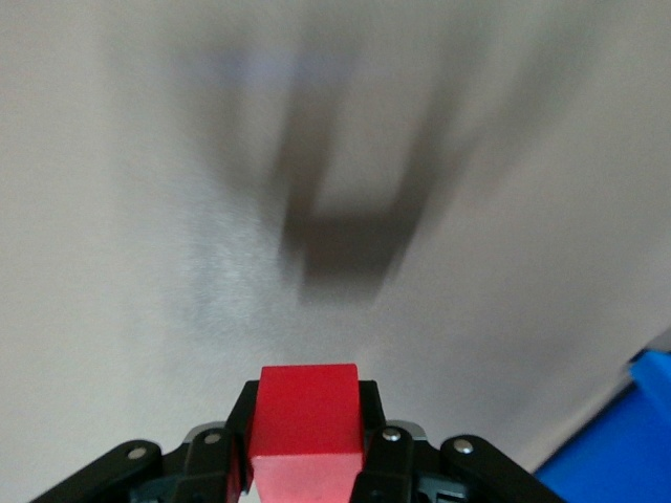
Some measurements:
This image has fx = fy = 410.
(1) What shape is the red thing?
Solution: A block, roughly a cube
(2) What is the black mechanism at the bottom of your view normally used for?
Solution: Gripping and holding objects
(3) How far off is the spot at [267, 203] from whoever took this picture? (Unit: cm) Just the number.
Solution: 16.6
(4) I'm trying to figure out if the spot at [485, 28] or the spot at [29, 357] is closer to the camera. Which?
Solution: spot at [485, 28]
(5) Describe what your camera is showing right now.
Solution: A black gripper at the bottom edge has a red block between its jaws, above a plain pale surface with a dark blurry shadow on it and part of a blue object in the lower right corner.
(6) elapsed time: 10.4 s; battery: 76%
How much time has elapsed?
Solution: 10.4 seconds have elapsed.
(7) Depth check: which is nearer the camera, the red cube @ [307, 409] or the point @ [619, 451]?
Solution: red cube
